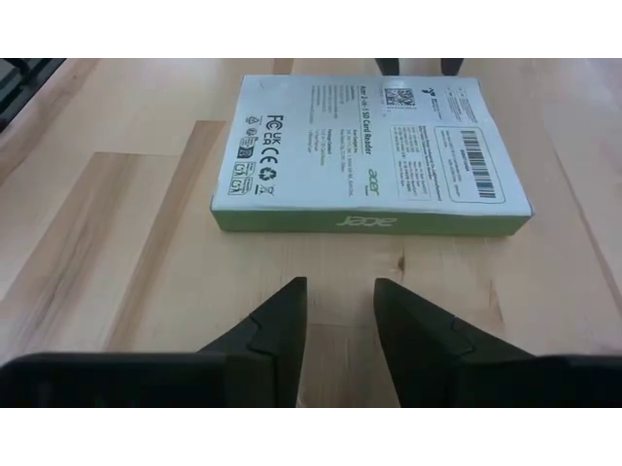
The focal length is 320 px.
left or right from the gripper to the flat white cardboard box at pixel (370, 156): right
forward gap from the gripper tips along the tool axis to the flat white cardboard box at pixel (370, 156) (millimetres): 25
